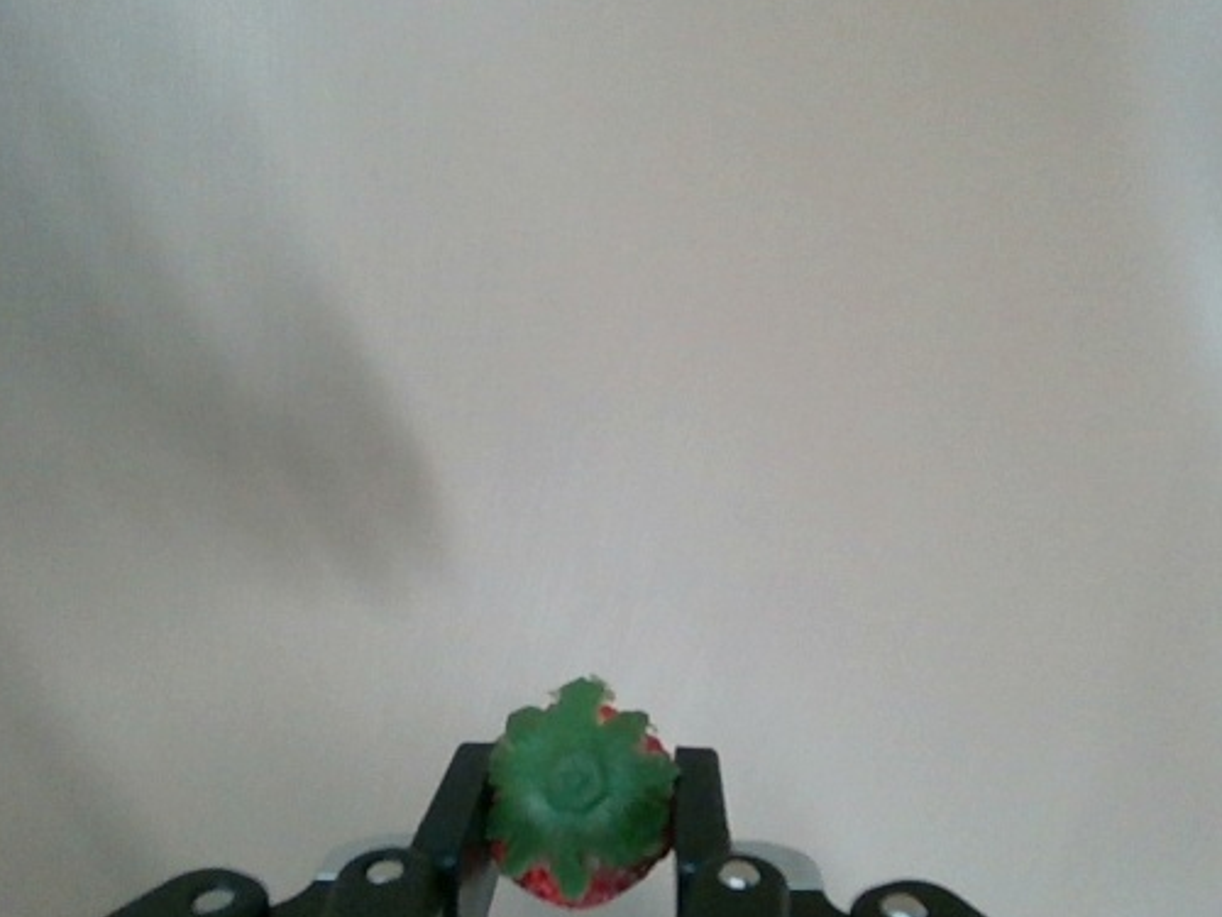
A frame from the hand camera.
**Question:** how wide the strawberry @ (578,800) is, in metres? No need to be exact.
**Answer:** About 0.03 m

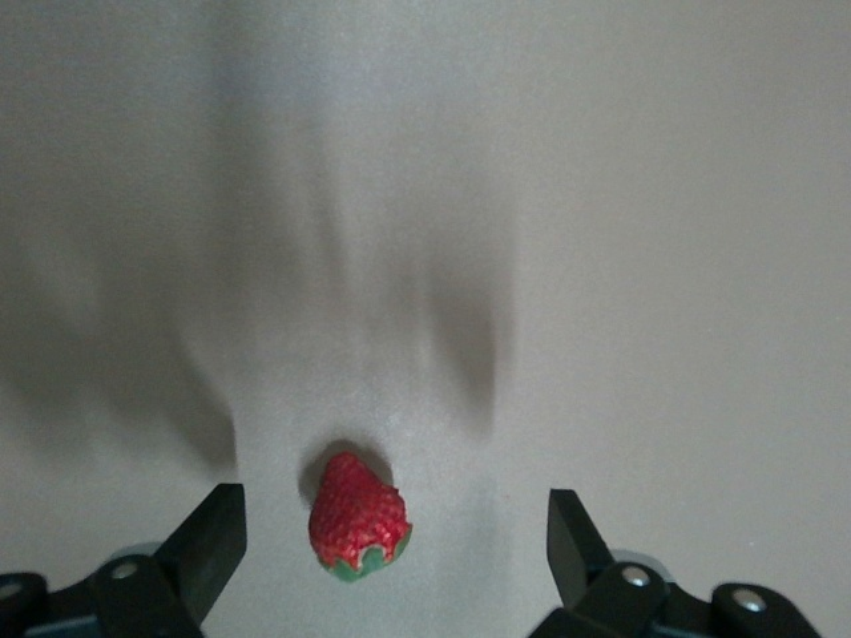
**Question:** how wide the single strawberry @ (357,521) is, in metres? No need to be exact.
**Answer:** About 0.03 m

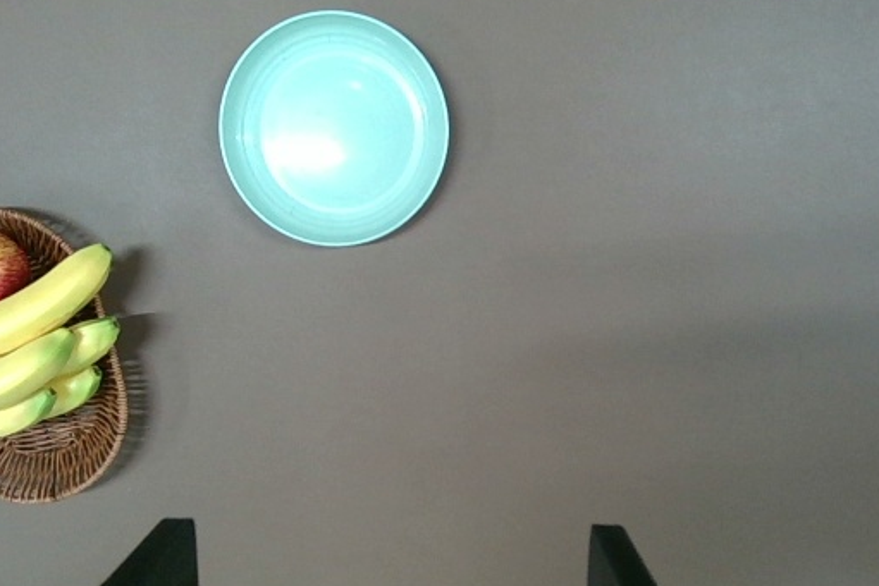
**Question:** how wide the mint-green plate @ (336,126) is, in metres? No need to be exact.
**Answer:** About 0.20 m

